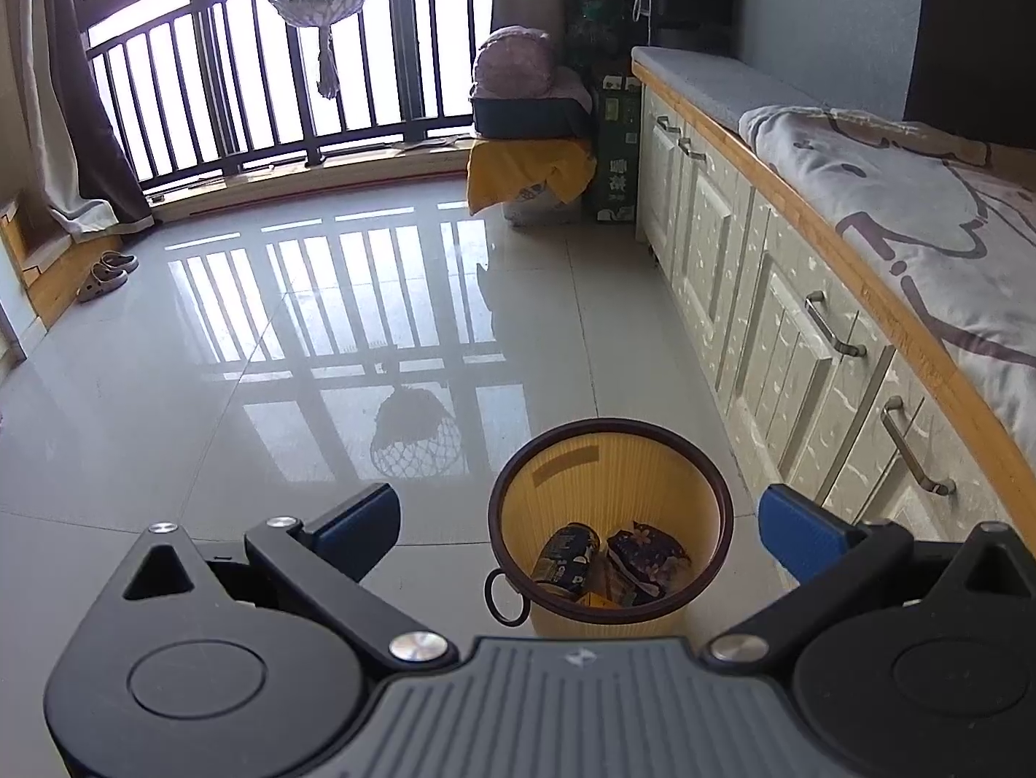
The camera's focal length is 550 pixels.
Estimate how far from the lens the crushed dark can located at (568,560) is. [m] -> In this image, the depth of the crushed dark can located at (568,560) is roughly 0.631 metres.
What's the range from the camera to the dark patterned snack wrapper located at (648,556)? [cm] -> Looking through the camera, the dark patterned snack wrapper located at (648,556) is about 61.6 centimetres away.
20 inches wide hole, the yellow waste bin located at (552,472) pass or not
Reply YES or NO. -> YES
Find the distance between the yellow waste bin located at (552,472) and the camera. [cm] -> The estimated depth of the yellow waste bin located at (552,472) from the camera is 61.7 centimetres.
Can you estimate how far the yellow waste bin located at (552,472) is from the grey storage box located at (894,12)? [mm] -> A straight line from the grey storage box located at (894,12) to the yellow waste bin located at (552,472) would be 762 millimetres long.
